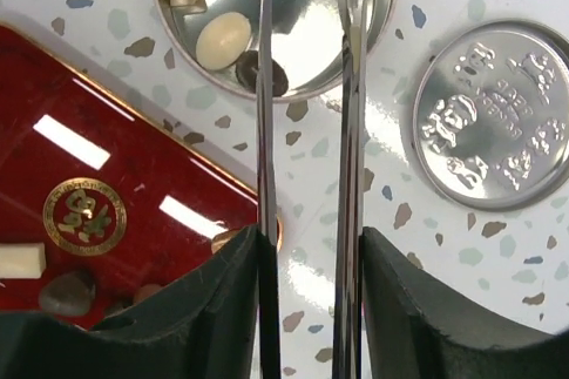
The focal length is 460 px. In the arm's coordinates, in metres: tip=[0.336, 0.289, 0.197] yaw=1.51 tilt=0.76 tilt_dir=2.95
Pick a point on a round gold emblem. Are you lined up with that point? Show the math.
Round gold emblem: pixel (85, 215)
Where the gripper would land if lowered straight down: (281, 175)
Offset right in the picture ≈ -0.136 m
Offset up in the picture ≈ -0.026 m
Picture right, in the arm's axes = (cos(yaw), sin(yaw)) = (cos(1.51), sin(1.51)) = (0.061, 0.998)
Picture up, in the arm's axes = (-sin(yaw), cos(yaw)) = (-0.998, 0.061)
Move = offset right × picture right + offset up × picture up = -0.136 × (0.061, 0.998) + (-0.026) × (-0.998, 0.061) = (0.018, -0.137) m
Goal = tip + move = (0.336, 0.289) + (0.018, -0.137) = (0.354, 0.152) m
Length of the move = √(0.018² + (-0.137)²) = 0.138 m
Lined up (within 0.02 m)? 0.138 ≥ 0.02, so no
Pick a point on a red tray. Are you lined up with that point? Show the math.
Red tray: pixel (35, 148)
Where the gripper would land if lowered straight down: (281, 175)
Offset right in the picture ≈ -0.164 m
Offset up in the picture ≈ 0.020 m
Picture right, in the arm's axes = (cos(yaw), sin(yaw)) = (cos(1.51), sin(1.51)) = (0.061, 0.998)
Picture up, in the arm's axes = (-sin(yaw), cos(yaw)) = (-0.998, 0.061)
Move = offset right × picture right + offset up × picture up = -0.164 × (0.061, 0.998) + 0.020 × (-0.998, 0.061) = (-0.030, -0.162) m
Goal = tip + move = (0.336, 0.289) + (-0.030, -0.162) = (0.306, 0.127) m
Length of the move = √((-0.030)² + (-0.162)²) = 0.165 m
Lined up (within 0.02 m)? 0.165 ≥ 0.02, so no
